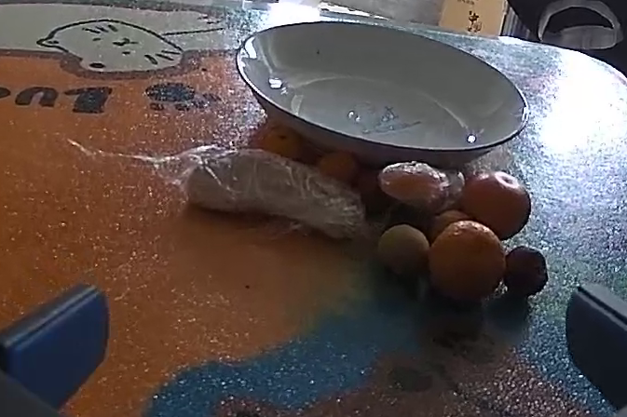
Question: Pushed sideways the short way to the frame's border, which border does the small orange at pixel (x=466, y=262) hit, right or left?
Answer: right

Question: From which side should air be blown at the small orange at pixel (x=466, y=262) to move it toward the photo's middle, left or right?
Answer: right

